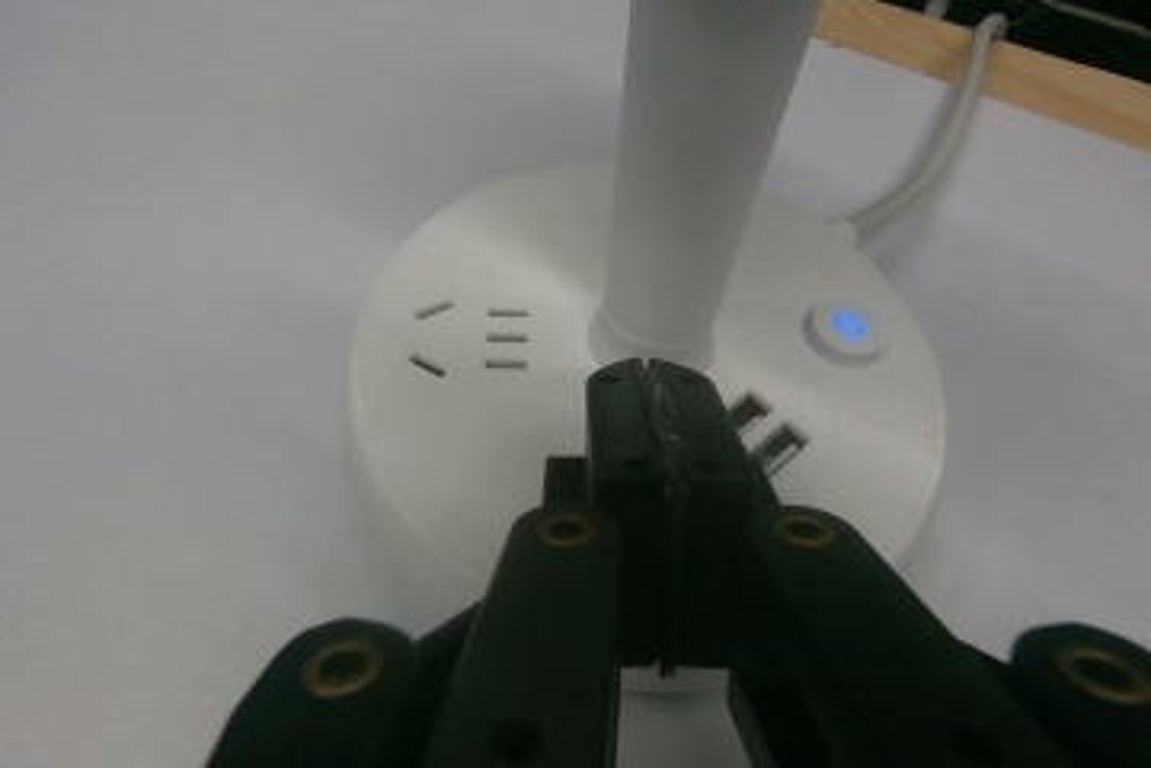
Input: how wide would u say the shallow round button is
Answer in mm. Just the number.
Output: 16
Input: What depth would a depth sensor at the camera report for the shallow round button (mm)? Just the number.
Output: 136
